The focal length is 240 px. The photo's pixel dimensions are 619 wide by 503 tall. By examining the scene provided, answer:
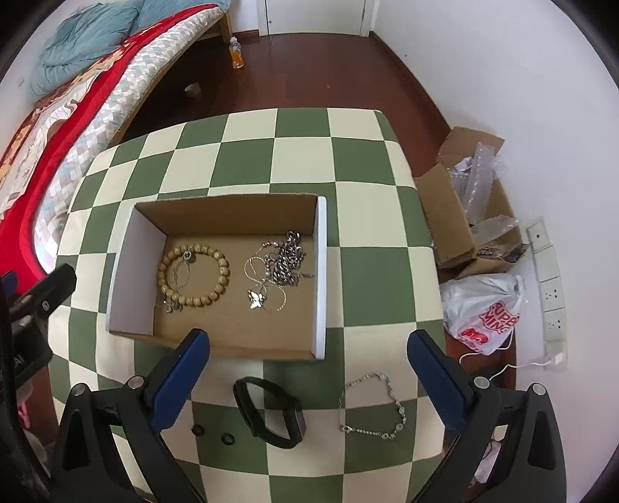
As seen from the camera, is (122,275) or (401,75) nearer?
(122,275)

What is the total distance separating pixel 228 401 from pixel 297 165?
27.7cm

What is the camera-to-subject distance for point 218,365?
0.208 meters

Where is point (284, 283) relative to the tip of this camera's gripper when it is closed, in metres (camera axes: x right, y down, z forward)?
(-0.024, -0.016, 0.103)

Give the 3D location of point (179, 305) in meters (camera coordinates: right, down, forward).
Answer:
(-0.135, 0.045, 0.221)

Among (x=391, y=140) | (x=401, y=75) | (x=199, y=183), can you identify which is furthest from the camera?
(x=401, y=75)

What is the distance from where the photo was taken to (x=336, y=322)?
22.3 centimetres

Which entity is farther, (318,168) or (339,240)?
(318,168)

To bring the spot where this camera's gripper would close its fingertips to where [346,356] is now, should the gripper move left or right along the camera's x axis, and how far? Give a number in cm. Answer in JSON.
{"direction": "right", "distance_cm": 3.6}

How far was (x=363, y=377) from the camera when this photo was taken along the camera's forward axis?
207 millimetres

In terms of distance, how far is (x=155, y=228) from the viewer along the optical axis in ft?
0.725

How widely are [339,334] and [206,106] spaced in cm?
128.0

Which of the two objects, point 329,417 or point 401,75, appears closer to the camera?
point 329,417

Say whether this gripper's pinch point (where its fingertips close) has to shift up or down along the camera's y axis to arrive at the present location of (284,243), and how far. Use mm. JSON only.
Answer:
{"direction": "up", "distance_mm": 56}

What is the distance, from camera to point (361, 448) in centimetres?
18.3

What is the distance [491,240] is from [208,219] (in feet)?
2.493

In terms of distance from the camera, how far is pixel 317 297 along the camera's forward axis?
15.8 centimetres

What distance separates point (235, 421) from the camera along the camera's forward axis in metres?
0.190

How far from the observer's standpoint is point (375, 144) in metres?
0.294

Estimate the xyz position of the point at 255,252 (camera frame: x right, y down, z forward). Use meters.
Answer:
(-0.053, -0.010, 0.241)

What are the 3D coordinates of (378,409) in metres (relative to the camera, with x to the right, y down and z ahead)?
(0.070, 0.145, 0.197)

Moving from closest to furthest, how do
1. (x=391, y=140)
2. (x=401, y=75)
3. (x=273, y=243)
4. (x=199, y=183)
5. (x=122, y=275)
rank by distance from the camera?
(x=122, y=275), (x=273, y=243), (x=199, y=183), (x=391, y=140), (x=401, y=75)

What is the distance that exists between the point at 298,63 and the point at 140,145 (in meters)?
1.351

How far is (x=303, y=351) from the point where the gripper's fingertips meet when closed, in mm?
81

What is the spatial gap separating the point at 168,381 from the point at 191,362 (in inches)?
0.72

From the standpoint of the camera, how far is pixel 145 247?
0.668 feet

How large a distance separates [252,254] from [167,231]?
104 mm
